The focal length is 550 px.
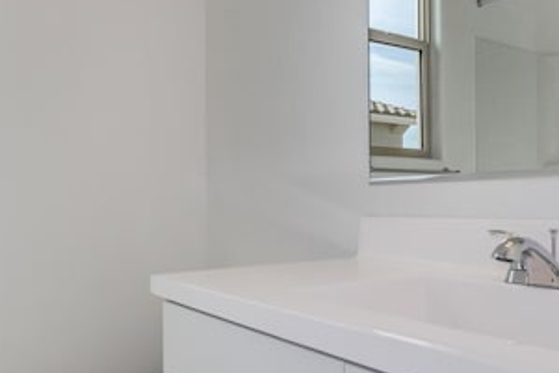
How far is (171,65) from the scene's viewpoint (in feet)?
6.21

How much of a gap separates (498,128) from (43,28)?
1311 mm

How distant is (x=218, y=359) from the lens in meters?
0.81

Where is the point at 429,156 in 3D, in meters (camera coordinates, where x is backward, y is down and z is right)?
(-1.19, -0.06, 0.32)

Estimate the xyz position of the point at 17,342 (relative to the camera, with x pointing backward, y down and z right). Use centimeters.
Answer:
(-156, 46, -77)

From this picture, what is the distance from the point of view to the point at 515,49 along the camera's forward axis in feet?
3.49

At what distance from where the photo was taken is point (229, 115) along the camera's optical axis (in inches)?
72.1

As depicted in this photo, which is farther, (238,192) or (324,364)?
(238,192)

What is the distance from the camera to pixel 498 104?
1.09 meters

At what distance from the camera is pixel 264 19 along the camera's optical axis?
5.47 ft

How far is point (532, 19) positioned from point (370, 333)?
754 mm

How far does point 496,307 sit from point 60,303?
1.27m

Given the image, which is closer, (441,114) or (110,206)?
(441,114)

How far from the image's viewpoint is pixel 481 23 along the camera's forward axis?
1122mm

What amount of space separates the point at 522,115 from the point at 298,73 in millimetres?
661

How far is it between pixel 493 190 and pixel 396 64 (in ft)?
1.23

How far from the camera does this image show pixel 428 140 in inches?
47.3

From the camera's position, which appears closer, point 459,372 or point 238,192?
point 459,372

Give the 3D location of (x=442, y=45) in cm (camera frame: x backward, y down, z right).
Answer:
(-120, -30, 35)

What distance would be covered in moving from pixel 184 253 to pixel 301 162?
0.63 metres

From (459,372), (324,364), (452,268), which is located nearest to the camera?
(459,372)

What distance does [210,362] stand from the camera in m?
0.83

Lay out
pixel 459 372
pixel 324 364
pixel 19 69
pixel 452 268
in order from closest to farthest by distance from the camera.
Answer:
1. pixel 459 372
2. pixel 324 364
3. pixel 452 268
4. pixel 19 69
